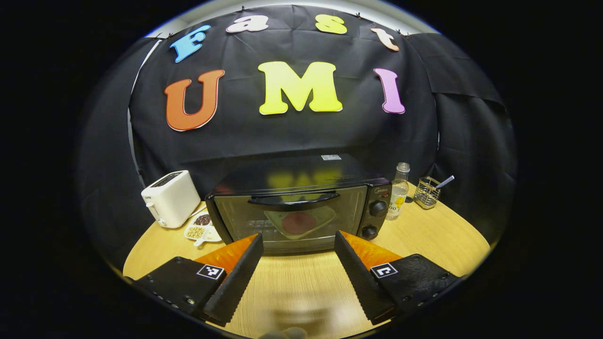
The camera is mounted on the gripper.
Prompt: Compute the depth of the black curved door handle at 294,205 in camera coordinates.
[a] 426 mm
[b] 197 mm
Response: [b] 197 mm

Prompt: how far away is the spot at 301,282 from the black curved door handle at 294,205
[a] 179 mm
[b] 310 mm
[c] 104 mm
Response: [a] 179 mm

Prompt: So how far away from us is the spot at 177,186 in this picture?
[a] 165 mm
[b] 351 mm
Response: [b] 351 mm

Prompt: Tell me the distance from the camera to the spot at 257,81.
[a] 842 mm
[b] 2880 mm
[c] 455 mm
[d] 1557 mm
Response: [c] 455 mm

